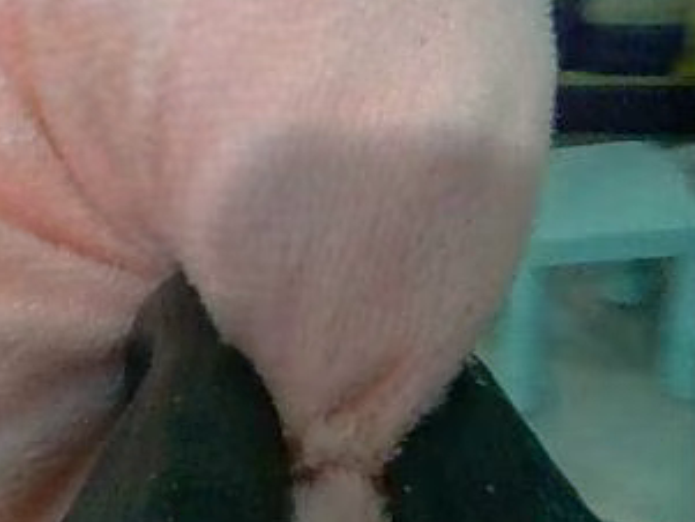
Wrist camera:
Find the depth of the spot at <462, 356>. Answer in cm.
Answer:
About 7.1 centimetres.
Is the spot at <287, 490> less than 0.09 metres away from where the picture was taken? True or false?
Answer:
True.
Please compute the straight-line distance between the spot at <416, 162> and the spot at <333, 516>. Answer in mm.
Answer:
About 26 millimetres.
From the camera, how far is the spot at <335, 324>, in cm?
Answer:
About 6.9 centimetres.
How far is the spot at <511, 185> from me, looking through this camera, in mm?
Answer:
About 71 millimetres.
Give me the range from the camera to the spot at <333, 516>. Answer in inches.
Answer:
About 2.6 inches.
